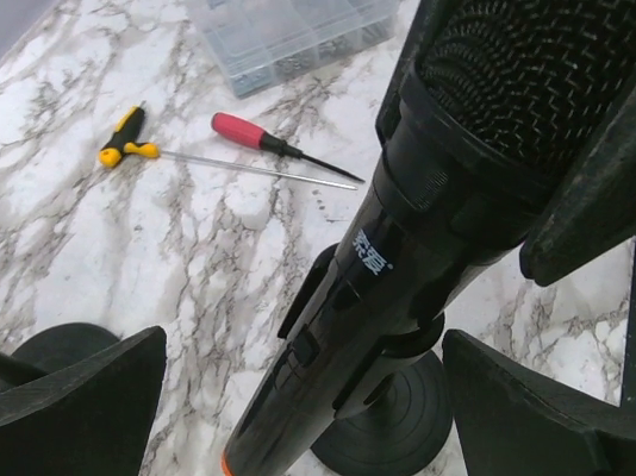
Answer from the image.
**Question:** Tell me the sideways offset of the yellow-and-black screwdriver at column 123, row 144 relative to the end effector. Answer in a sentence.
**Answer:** The lateral shift required before the jaws line up with the yellow-and-black screwdriver at column 123, row 144 is 7.6 in left.

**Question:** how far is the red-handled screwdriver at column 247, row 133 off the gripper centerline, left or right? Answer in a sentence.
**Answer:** Measured sideways from the fingers, the position of the red-handled screwdriver at column 247, row 133 is 2.6 in left.

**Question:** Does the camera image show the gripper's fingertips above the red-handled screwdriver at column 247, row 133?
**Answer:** No.

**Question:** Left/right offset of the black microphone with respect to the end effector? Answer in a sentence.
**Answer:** The left-right offset of the black microphone with respect to the end effector is 1.6 in right.

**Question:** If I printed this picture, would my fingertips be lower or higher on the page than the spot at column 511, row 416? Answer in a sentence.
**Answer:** In the picture, the fingertips appear higher than the spot at column 511, row 416.

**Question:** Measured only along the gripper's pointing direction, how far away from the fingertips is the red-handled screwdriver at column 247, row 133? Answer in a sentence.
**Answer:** Only counting the approach direction, the red-handled screwdriver at column 247, row 133 is forward of the fingertip plane by 12.4 in.

